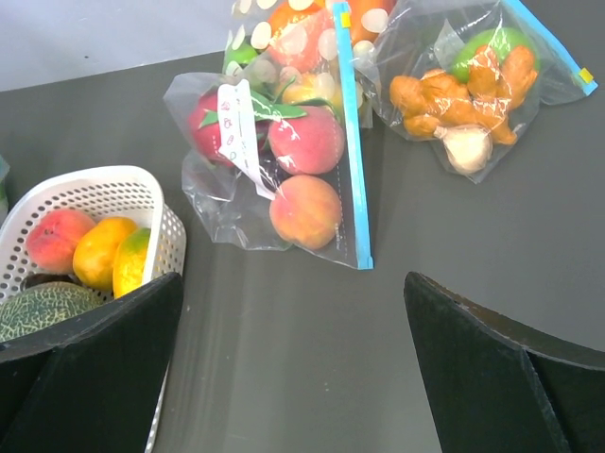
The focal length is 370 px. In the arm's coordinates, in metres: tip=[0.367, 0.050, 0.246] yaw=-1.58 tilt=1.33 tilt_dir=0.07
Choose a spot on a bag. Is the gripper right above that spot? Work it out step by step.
Bag: at (274, 170)
Where the gripper would land: (372, 352)
Offset right in the image ≈ -0.069 m
Offset up in the image ≈ 0.159 m
Image right, in the arm's axes = (cos(yaw), sin(yaw)) = (cos(-1.58), sin(-1.58)) = (-0.009, -1.000)
Image up, in the arm's axes = (-sin(yaw), cos(yaw)) = (1.000, -0.009)
Move = offset right * image right + offset up * image up = -0.069 * (-0.009, -1.000) + 0.159 * (1.000, -0.009) = (0.160, 0.068) m
Goal = tip + move = (0.367, 0.050) + (0.160, 0.068) = (0.527, 0.118) m
Length of the move = sqrt(0.160^2 + 0.068^2) = 0.174 m
Lined up (within 0.02 m)? 0.174 >= 0.02, so no
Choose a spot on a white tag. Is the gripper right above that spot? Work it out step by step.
White tag: at (236, 113)
Where the gripper would land: (372, 352)
Offset right in the image ≈ -0.094 m
Offset up in the image ≈ 0.203 m
Image right, in the arm's axes = (cos(yaw), sin(yaw)) = (cos(-1.58), sin(-1.58)) = (-0.009, -1.000)
Image up, in the arm's axes = (-sin(yaw), cos(yaw)) = (1.000, -0.009)
Move = offset right * image right + offset up * image up = -0.094 * (-0.009, -1.000) + 0.203 * (1.000, -0.009) = (0.204, 0.092) m
Goal = tip + move = (0.367, 0.050) + (0.204, 0.092) = (0.571, 0.142) m
Length of the move = sqrt(0.204^2 + 0.092^2) = 0.224 m
Lined up (within 0.02 m)? 0.224 >= 0.02, so no
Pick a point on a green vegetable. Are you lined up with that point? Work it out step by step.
Green vegetable: at (503, 40)
Where the gripper would land: (372, 352)
Offset right in the image ≈ 0.149 m
Offset up in the image ≈ 0.243 m
Image right, in the arm's axes = (cos(yaw), sin(yaw)) = (cos(-1.58), sin(-1.58)) = (-0.009, -1.000)
Image up, in the arm's axes = (-sin(yaw), cos(yaw)) = (1.000, -0.009)
Move = offset right * image right + offset up * image up = 0.149 * (-0.009, -1.000) + 0.243 * (1.000, -0.009) = (0.242, -0.151) m
Goal = tip + move = (0.367, 0.050) + (0.242, -0.151) = (0.609, -0.101) m
Length of the move = sqrt(0.242^2 + (-0.151)^2) = 0.285 m
Lined up (within 0.02 m)? 0.285 >= 0.02, so no
